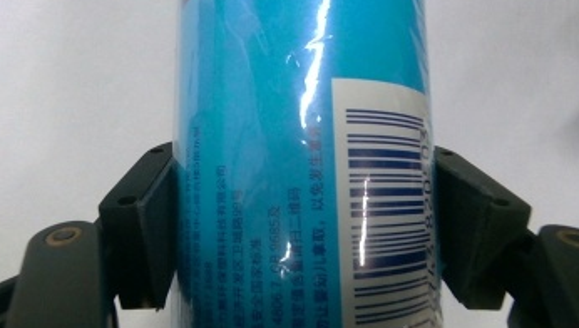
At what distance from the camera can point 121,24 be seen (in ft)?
0.557

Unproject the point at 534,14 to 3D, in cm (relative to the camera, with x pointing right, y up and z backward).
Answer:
(12.6, 7.7, -19.4)

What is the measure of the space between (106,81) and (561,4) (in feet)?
0.764

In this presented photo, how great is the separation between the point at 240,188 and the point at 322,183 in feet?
0.054

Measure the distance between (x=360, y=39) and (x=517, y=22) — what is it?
0.160 meters

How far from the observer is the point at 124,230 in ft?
0.236

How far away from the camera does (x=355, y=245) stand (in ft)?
0.231

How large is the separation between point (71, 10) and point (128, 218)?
0.144 m

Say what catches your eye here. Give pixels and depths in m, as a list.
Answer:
- can (297,143): 0.072 m
- barcode (384,218): 0.073 m

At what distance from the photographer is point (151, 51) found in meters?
0.171

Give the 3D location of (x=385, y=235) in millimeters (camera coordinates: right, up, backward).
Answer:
(19, -14, -73)

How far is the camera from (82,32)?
0.167 metres

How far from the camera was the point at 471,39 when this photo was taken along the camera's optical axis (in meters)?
0.189

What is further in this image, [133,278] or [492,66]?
[492,66]

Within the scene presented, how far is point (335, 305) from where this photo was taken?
68 mm

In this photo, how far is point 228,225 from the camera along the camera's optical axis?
0.073 m

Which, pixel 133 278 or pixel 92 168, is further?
pixel 92 168

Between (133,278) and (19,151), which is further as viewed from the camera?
(19,151)
